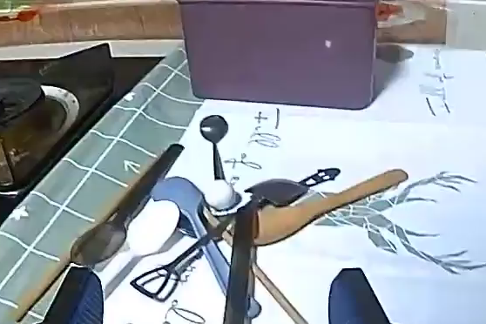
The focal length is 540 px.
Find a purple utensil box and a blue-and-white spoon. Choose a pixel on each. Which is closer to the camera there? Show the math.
Purple utensil box: pixel (280, 43), depth ≈ 48.5 cm
Blue-and-white spoon: pixel (170, 213), depth ≈ 36.3 cm
Compare the depths: 36.3 < 48.5
Answer: blue-and-white spoon
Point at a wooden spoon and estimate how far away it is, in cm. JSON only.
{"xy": [322, 209], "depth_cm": 37.1}
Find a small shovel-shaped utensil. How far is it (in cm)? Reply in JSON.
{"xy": [170, 279], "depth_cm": 33.1}
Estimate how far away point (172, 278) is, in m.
0.332
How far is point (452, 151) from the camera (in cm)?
41.9
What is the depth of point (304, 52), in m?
0.481
